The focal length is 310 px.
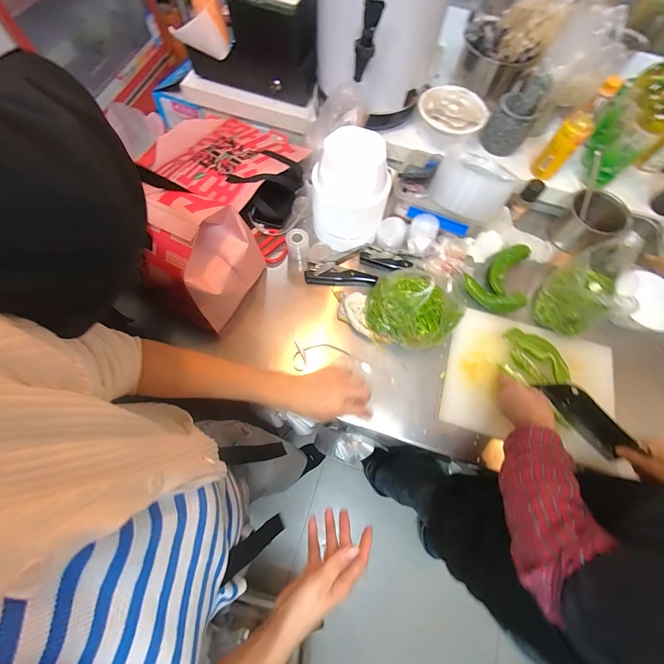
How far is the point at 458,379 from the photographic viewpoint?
647 mm

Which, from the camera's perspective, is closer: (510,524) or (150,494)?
(150,494)

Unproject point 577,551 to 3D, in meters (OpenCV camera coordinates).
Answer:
(0.248, 0.222, 0.312)

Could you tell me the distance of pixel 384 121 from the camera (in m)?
0.796

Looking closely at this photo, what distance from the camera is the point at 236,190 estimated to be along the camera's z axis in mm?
737

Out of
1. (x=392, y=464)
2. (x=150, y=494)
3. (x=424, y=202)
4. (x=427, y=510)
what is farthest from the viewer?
(x=392, y=464)

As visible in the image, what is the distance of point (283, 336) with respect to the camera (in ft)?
2.225

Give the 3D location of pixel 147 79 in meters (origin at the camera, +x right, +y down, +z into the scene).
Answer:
(-1.169, -1.597, 1.946)

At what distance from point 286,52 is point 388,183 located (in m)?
0.449

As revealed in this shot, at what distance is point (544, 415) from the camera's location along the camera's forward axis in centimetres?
54.1

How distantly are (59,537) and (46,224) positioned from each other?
168mm

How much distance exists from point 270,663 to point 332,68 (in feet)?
3.556

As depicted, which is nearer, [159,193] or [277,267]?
[159,193]

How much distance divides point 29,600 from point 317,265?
648mm

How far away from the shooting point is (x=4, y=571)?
0.138m

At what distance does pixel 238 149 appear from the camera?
31.97 inches

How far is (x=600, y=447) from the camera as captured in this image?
606 mm

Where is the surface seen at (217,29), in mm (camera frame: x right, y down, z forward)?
(-266, -703, 715)

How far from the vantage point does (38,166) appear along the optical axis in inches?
6.74

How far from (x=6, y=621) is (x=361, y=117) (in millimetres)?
840

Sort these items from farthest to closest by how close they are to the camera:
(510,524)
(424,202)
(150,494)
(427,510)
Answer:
(424,202)
(427,510)
(510,524)
(150,494)

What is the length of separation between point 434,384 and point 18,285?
63.7cm
